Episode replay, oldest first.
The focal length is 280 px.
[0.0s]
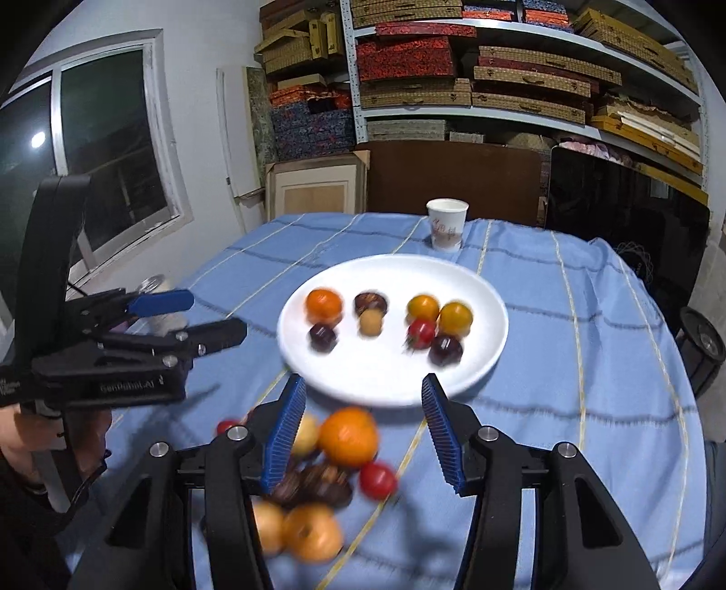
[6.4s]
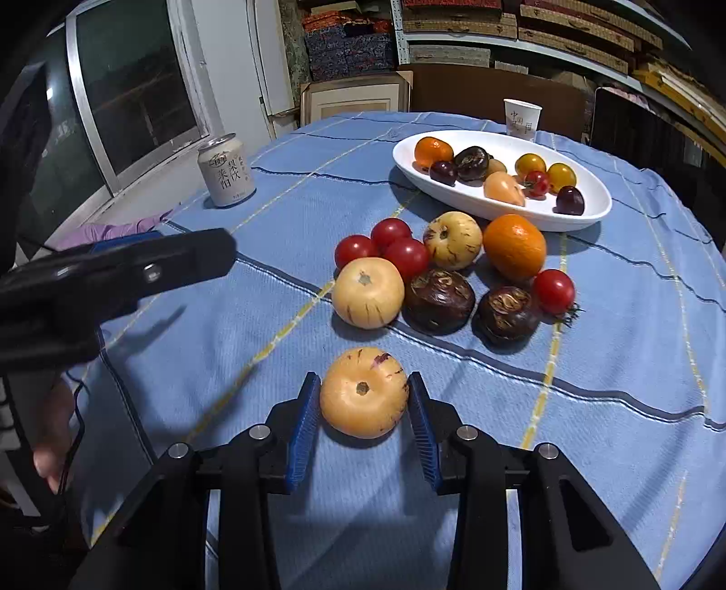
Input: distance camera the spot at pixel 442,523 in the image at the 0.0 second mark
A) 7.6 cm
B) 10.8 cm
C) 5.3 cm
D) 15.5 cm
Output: D)
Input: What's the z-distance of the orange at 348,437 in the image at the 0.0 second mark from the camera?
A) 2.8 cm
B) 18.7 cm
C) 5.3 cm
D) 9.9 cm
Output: B)
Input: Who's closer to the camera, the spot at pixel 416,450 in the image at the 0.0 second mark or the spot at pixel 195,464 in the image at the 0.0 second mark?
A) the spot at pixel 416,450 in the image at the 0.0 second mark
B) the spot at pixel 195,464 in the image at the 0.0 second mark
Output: B)
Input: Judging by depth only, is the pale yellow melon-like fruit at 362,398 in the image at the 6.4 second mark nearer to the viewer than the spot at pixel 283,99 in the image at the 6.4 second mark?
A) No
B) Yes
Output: B)
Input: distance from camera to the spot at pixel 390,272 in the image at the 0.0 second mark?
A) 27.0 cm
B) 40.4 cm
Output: B)
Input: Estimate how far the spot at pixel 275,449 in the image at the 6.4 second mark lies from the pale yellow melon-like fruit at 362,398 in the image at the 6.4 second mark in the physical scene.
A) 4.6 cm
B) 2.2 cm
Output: A)
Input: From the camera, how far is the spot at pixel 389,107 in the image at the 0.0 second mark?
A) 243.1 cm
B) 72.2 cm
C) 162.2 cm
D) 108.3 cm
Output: D)
